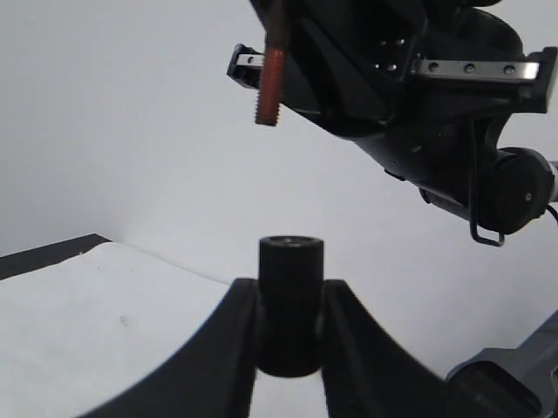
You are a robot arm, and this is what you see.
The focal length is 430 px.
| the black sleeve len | 3.4 centimeters |
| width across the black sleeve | 1.4 centimeters |
